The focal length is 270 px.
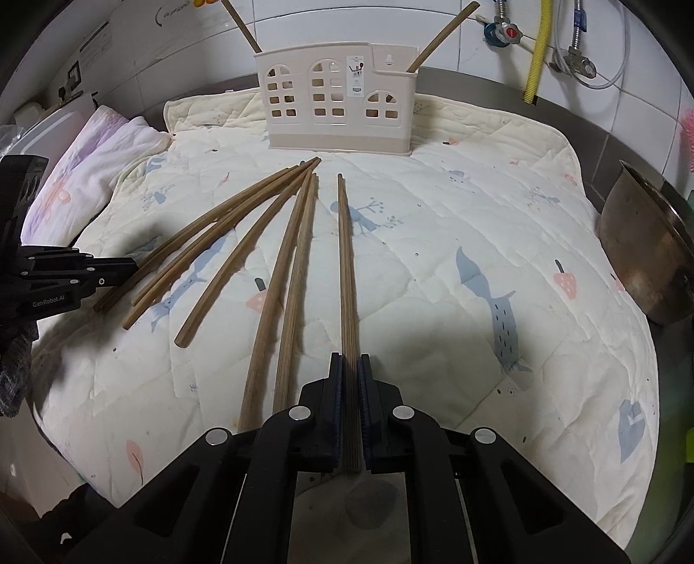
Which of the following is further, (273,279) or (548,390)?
(273,279)

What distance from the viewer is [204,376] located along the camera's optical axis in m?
0.126

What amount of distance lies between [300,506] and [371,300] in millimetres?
115

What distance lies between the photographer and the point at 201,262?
0.182 meters

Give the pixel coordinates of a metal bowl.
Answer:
[646,247]

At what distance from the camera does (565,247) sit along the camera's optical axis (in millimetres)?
182

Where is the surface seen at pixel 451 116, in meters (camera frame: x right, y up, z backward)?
(0.159, 0.269, -0.313)

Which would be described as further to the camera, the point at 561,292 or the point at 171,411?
the point at 561,292

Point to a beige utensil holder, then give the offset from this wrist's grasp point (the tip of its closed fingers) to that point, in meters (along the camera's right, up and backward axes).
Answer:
(336, 100), offset (-0.012, 0.259, -0.117)

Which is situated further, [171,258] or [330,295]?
[171,258]

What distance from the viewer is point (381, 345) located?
0.135 meters

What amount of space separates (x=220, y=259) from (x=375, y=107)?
23.4 centimetres

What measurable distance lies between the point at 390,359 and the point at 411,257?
77 mm

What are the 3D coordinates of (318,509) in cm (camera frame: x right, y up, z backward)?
(-1.1, -8.8, -8.4)

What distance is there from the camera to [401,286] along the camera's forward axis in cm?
16.0

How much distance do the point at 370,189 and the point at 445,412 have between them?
197 mm

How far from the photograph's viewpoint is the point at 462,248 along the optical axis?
180 millimetres

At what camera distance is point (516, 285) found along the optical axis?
0.156 metres

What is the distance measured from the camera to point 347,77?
0.221 m

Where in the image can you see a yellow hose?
(535, 52)
